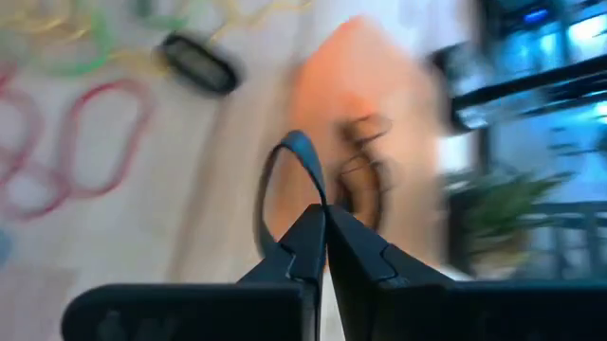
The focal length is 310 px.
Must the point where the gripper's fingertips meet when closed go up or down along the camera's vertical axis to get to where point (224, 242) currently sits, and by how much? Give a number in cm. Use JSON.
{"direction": "down", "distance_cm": 3.1}

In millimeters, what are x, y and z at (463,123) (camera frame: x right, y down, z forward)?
(217, -61, 413)

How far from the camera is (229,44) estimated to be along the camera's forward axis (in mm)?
231

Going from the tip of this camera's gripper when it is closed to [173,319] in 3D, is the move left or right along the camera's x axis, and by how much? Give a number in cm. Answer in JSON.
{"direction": "left", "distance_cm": 2.5}

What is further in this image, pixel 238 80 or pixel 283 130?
pixel 283 130

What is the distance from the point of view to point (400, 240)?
0.268m

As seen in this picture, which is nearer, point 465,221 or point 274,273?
point 274,273

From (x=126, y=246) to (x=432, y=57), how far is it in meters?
0.425

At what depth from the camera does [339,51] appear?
0.723ft

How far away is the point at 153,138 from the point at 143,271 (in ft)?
0.257

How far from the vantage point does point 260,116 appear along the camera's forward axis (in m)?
0.239

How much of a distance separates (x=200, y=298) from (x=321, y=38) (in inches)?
11.69

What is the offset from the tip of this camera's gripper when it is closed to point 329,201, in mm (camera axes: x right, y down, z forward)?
(13, 9, 153)

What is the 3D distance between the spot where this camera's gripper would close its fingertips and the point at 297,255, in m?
0.042

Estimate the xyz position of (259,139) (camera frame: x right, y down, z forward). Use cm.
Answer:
(-3.2, -2.2, 23.5)

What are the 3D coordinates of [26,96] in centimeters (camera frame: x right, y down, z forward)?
(-13.9, -3.7, 15.4)

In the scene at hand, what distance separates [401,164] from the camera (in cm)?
29.4

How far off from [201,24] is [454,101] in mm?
323

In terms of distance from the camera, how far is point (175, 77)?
20.2 cm

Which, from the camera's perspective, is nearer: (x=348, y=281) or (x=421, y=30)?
(x=348, y=281)

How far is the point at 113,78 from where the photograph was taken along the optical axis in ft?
0.590

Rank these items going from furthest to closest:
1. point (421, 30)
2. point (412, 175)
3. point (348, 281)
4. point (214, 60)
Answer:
1. point (421, 30)
2. point (412, 175)
3. point (214, 60)
4. point (348, 281)

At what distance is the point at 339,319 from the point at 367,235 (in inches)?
8.16

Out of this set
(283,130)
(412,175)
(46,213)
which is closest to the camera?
(46,213)

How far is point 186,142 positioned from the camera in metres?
0.201

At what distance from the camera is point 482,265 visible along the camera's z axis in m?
0.295

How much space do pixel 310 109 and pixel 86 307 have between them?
0.238m
